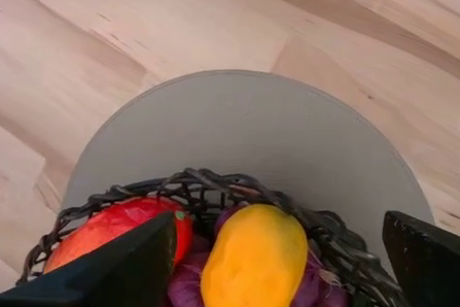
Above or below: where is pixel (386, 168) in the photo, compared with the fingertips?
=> above
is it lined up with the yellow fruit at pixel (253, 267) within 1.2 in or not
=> no
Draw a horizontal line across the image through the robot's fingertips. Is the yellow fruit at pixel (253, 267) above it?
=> no
